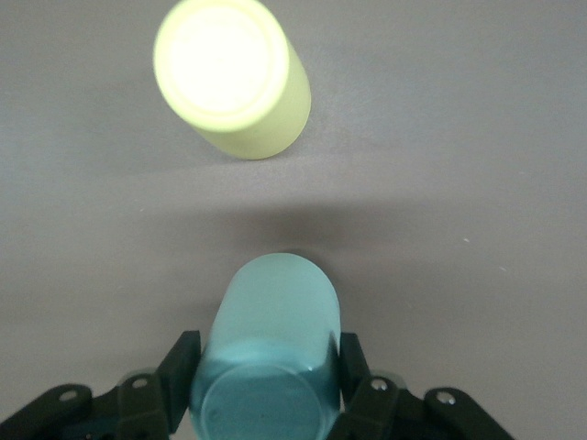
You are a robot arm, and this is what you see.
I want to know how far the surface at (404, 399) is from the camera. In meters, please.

0.112 m

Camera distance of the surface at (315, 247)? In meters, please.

0.236 m

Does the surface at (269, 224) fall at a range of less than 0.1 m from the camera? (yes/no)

no

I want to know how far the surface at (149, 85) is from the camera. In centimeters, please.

22.4 cm

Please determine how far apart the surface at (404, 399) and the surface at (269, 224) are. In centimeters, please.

14.4 cm

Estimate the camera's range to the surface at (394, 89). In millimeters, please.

220 mm

